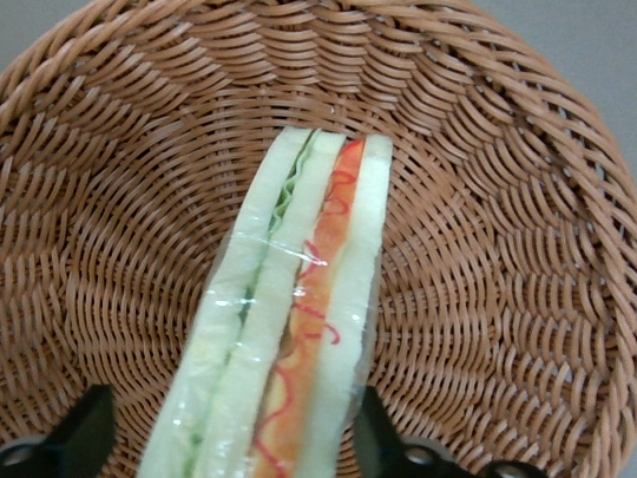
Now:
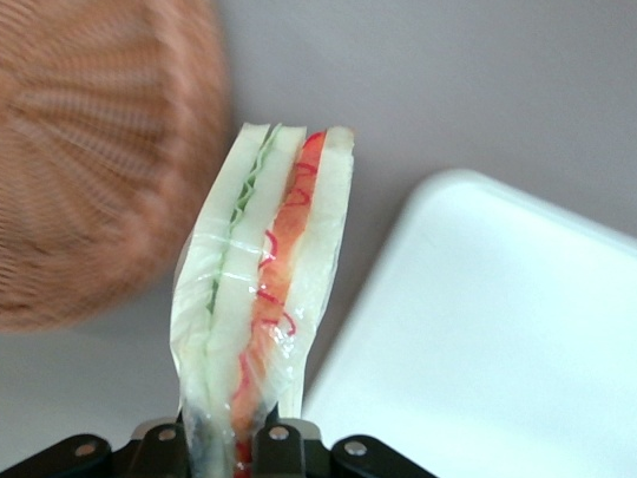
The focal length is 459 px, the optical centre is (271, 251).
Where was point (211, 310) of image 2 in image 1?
moved
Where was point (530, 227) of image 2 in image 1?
out of view
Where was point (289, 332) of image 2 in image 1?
moved
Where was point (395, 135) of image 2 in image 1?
out of view
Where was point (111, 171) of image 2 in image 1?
[349, 457]
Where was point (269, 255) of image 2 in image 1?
moved
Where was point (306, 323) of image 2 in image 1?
moved
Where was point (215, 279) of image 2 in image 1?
moved
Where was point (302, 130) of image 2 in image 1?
moved
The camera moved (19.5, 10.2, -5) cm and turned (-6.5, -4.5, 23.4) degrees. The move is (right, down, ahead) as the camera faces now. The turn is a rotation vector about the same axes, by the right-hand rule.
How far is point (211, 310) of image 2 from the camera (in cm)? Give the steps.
In image 1: it moved, so can't triangulate
Depth ≈ 13.5 cm
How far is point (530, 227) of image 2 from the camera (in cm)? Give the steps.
In image 1: out of view, so can't triangulate
Depth ≈ 30.2 cm
